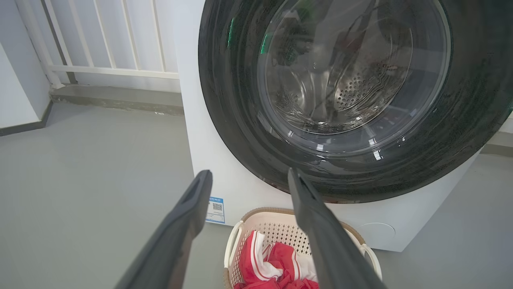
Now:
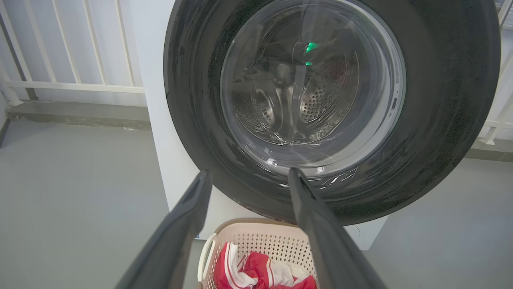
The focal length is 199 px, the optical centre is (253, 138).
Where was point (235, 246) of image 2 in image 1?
[262, 235]
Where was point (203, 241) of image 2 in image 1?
[231, 227]
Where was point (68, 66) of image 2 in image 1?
[104, 51]
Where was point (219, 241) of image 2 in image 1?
[245, 229]
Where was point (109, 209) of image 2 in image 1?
[140, 189]
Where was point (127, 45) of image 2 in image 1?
[158, 30]
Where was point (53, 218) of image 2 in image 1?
[90, 194]
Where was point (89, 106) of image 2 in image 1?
[123, 90]
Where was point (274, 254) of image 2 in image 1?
[300, 247]
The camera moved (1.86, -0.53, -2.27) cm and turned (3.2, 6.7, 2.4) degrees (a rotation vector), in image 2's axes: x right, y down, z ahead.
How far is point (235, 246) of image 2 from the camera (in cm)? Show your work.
Match in image 1: (262, 235)
Lens distortion: small
With the camera's turn undone = (262, 235) rotated by (-3.2, -6.7, -2.4) degrees = (243, 249)
Shift in x = 243 − 235 = 8 px, too small to triangulate
Depth ≈ 43.6 cm
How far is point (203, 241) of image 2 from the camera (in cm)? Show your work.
Match in image 1: (231, 227)
Lens distortion: small
With the camera's turn undone = (231, 227) rotated by (-3.2, -6.7, -2.4) degrees = (210, 244)
Shift in x = 210 − 203 = 7 px, too small to triangulate
Depth ≈ 56.1 cm
